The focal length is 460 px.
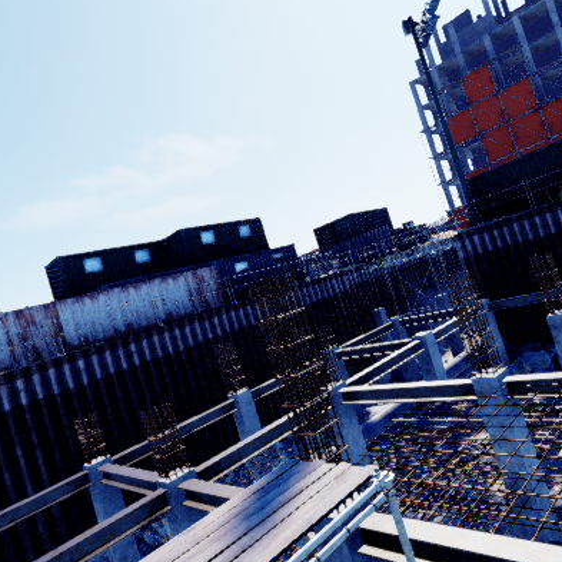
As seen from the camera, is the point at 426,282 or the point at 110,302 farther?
the point at 426,282

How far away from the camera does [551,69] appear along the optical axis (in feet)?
164

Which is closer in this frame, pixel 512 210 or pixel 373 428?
pixel 373 428

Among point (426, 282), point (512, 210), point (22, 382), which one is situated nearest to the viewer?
point (22, 382)

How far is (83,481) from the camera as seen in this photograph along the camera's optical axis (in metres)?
13.9

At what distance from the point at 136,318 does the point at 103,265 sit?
6.21 m

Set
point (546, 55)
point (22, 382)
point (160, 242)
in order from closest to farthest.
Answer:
point (22, 382) → point (160, 242) → point (546, 55)

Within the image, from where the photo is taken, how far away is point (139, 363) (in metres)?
19.9

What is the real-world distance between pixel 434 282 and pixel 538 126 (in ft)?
87.2

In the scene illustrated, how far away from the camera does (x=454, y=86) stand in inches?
2313

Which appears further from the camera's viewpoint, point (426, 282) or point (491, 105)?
point (491, 105)

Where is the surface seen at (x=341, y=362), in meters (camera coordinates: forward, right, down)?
(20.33, 2.77, 3.55)

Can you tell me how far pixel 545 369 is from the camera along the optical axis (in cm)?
1840

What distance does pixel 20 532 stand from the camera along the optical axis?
1659cm

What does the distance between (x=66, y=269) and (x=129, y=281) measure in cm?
540

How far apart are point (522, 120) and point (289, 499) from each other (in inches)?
2363

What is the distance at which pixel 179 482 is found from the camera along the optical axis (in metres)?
10.0

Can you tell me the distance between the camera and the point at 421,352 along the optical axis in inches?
649

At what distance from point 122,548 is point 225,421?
8108 mm

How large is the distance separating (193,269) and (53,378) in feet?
29.5

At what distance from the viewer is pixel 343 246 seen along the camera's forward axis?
143ft

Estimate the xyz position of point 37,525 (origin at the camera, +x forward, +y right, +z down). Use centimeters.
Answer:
(1688, -795, 808)

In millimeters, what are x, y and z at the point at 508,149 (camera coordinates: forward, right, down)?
(53894, 28813, -16709)
